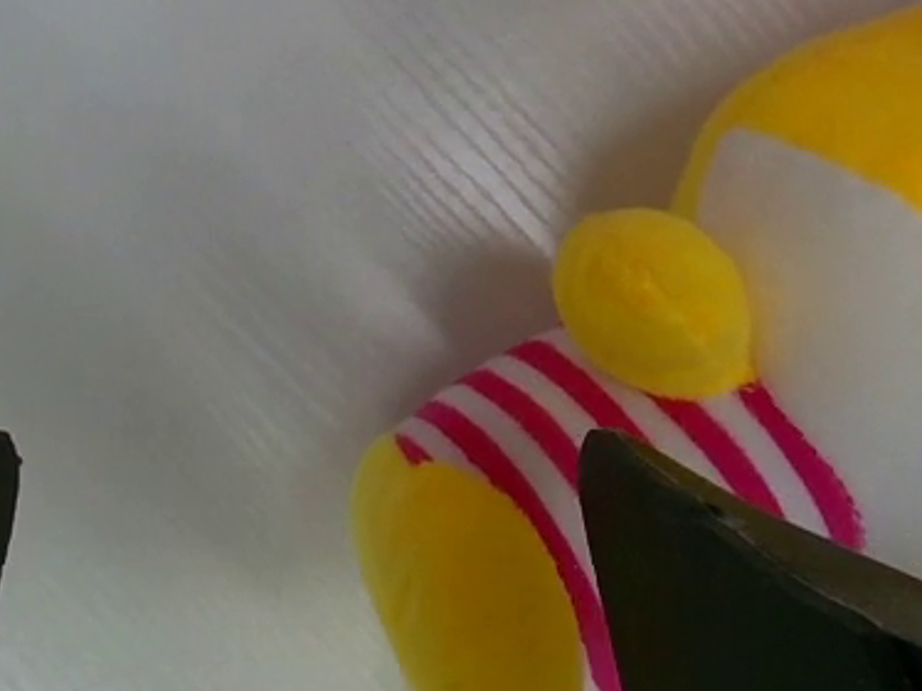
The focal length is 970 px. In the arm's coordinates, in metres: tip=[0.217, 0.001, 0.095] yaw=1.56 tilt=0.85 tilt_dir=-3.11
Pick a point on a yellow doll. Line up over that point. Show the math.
Yellow doll: at (864, 309)
Where the gripper would land: (316, 392)
Offset right in the picture ≈ 0.096 m
Offset up in the picture ≈ 0.022 m
Picture right, in the arm's axes = (cos(yaw), sin(yaw)) = (cos(1.56), sin(1.56)) = (0.011, 1.000)
Picture up, in the arm's axes = (-sin(yaw), cos(yaw)) = (-1.000, 0.011)
Move = offset right × picture right + offset up × picture up = 0.096 × (0.011, 1.000) + 0.022 × (-1.000, 0.011) = (-0.021, 0.096) m
Goal = tip + move = (0.217, 0.001) + (-0.021, 0.096) = (0.196, 0.097) m
Distance to move = √((-0.021)² + 0.096²) = 0.098 m
Already lined up (within 0.02 m)? 0.098 ≥ 0.02, so no
